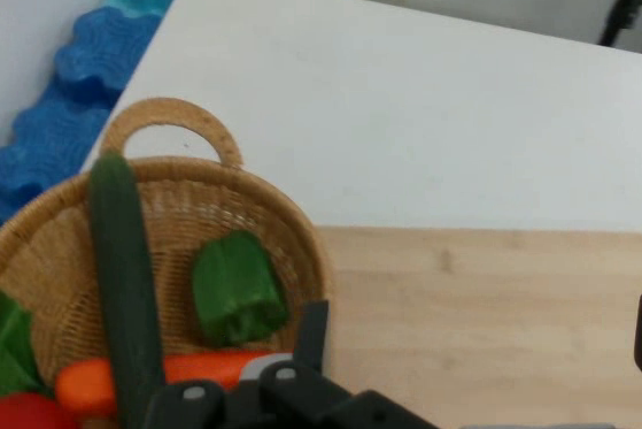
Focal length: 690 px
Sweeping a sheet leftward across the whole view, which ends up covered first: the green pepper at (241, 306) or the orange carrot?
the green pepper
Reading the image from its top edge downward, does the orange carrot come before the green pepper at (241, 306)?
no
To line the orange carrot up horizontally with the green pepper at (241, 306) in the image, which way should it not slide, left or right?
left
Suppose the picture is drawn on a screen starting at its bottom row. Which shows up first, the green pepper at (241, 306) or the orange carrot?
the orange carrot
